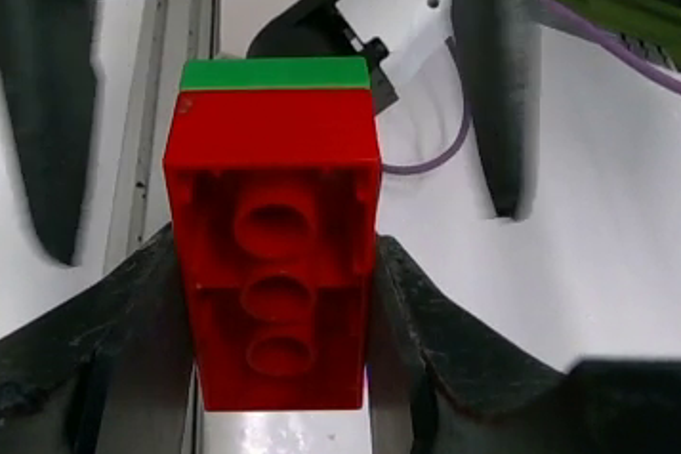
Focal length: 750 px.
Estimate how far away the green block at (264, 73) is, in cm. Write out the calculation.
True size ≈ 3.1 cm
Endpoints: (181, 75), (368, 72)
Size in the image = sqrt((368 - 181)^2 + (75 - 72)^2) = 187 px
Depth = focal length * true size / size in the image = 750 * 3.1 / 187 = 12.4 cm
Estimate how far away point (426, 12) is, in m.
0.432
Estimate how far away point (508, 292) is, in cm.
58.9
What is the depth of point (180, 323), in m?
0.127
